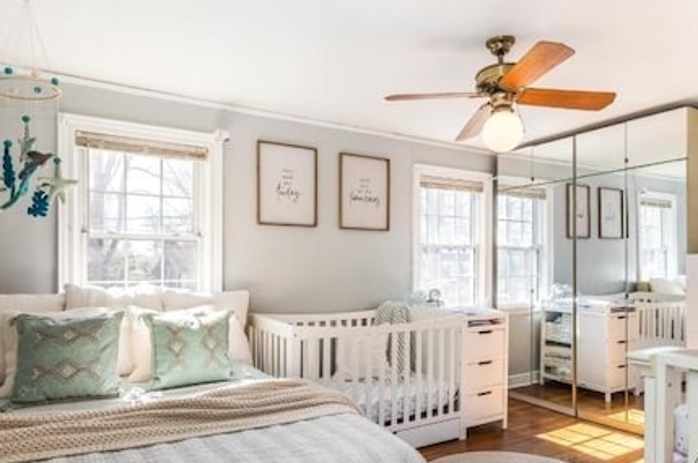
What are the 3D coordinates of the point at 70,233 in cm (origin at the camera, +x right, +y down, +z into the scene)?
(-164, 2, 299)

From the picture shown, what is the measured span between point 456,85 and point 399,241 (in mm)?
1466

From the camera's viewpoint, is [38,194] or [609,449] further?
[609,449]

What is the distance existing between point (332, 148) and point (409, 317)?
1.42 m

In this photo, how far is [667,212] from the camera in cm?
351

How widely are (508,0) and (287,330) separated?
76.8 inches

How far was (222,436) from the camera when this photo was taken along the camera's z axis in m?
1.64

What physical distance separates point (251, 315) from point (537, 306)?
2.67 m

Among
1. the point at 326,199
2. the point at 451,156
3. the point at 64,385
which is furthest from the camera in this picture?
the point at 451,156

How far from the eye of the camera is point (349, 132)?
4.05 m

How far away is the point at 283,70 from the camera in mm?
2954

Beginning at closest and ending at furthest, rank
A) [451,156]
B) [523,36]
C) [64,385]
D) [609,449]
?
[64,385], [523,36], [609,449], [451,156]

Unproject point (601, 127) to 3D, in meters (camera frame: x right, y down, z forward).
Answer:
(1.94, -0.79, 3.94)

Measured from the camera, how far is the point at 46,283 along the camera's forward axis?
291cm

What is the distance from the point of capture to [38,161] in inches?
95.3

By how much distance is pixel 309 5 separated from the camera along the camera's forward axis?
224 centimetres

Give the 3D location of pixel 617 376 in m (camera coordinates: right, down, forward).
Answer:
(2.12, 1.15, 3.87)

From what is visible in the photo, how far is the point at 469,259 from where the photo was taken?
4657 millimetres

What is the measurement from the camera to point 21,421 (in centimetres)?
162

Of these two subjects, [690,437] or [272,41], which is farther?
[272,41]

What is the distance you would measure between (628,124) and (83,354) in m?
3.81

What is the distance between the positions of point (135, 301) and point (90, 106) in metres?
1.21
